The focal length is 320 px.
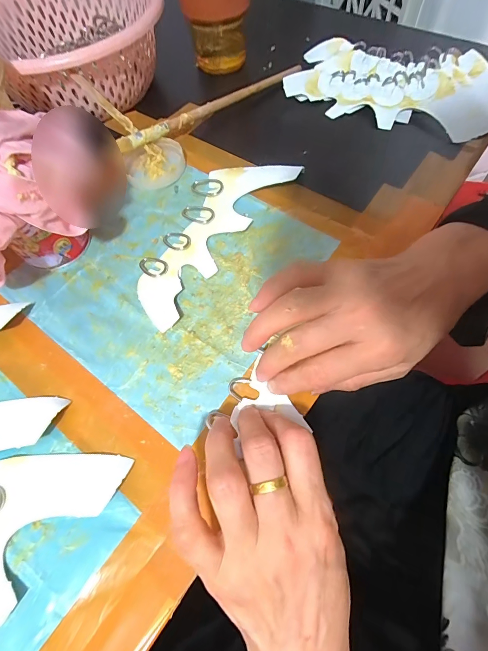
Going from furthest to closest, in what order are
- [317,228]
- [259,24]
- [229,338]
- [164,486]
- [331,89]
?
[259,24]
[331,89]
[317,228]
[229,338]
[164,486]

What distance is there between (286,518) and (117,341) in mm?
181

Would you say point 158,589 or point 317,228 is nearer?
point 158,589

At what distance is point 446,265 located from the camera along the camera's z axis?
0.688ft

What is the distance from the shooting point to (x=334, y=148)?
0.370 meters

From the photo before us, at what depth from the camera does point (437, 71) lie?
0.356 meters

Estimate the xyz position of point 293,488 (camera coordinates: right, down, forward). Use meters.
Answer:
(0.027, 0.088, 0.173)

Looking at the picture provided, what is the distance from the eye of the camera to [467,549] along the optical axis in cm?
28.0

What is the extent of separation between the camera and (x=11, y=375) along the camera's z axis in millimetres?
254

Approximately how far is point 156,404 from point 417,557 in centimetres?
34.1

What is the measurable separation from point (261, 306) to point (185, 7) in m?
0.378

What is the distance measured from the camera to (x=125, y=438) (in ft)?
0.747

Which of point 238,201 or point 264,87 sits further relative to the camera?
point 264,87

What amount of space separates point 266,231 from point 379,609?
1.225 ft

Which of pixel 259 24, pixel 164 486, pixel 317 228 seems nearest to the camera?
pixel 164 486

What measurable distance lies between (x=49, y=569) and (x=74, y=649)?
0.043m

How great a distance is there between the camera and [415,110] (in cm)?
35.4

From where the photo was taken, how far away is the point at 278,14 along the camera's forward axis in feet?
1.546

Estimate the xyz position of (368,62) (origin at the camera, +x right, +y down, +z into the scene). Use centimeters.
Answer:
(15.0, -31.6, 38.6)

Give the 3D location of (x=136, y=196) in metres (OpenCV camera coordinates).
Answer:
(-0.111, -0.134, 0.332)

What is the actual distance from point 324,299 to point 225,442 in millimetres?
101

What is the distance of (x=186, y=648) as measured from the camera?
21.1 cm

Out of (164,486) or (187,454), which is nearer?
(187,454)
